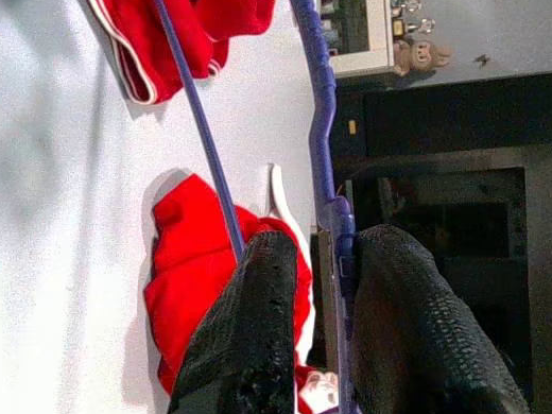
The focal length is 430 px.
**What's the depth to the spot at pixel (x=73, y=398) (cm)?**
It's roughly 22.4 centimetres from the lens.

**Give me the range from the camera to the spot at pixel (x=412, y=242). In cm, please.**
Depth: 8.7 centimetres.

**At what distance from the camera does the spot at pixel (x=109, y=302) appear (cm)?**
The depth is 25.5 centimetres.

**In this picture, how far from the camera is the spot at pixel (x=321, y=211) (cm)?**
About 10.3 centimetres from the camera.

